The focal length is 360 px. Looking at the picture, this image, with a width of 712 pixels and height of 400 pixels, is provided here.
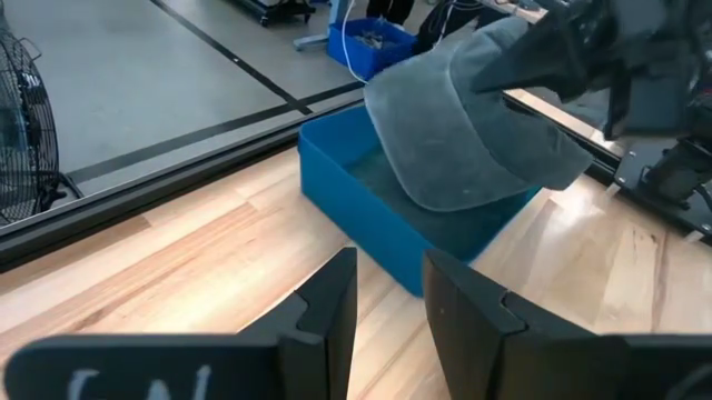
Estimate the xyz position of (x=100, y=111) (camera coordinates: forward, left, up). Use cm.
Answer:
(166.4, 120.5, 43.0)

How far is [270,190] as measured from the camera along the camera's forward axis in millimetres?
347

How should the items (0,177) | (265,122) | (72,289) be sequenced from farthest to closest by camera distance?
(265,122)
(0,177)
(72,289)

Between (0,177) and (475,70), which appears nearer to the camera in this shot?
(475,70)

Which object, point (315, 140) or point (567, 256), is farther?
point (567, 256)

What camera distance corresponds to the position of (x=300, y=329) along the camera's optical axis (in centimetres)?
6.1

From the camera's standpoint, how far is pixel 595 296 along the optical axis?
1.156 ft

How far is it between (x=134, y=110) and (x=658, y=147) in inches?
77.93

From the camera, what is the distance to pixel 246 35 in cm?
258.0

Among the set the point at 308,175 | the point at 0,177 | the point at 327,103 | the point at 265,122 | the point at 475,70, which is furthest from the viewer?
the point at 327,103

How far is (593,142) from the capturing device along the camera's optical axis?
1.843ft

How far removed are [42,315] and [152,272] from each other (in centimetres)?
6.4

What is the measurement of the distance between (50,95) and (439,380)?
7.062 ft

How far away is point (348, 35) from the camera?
102.31 inches

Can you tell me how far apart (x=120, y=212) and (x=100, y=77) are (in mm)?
2056

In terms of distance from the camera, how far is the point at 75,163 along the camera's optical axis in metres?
1.424

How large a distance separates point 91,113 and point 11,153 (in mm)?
821

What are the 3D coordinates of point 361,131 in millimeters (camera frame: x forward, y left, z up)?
(373, -2, 74)

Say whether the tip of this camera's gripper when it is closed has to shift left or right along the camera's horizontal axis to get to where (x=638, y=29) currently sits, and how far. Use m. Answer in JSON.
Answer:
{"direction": "right", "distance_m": 0.154}

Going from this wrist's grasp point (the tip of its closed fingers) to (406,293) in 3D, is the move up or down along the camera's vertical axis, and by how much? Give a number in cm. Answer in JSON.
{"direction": "down", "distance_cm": 5.7}

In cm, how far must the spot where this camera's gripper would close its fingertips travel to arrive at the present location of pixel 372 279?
19.9

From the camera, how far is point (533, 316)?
0.063 m

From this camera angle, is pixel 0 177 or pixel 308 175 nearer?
pixel 308 175

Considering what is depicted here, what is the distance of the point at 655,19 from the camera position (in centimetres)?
20.3

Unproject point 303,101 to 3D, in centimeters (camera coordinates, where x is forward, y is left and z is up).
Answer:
(214.4, 33.2, 60.8)

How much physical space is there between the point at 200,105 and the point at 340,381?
2.062m

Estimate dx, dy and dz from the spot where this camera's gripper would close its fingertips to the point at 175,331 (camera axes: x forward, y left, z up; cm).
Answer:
(12.7, 13.2, -6.6)
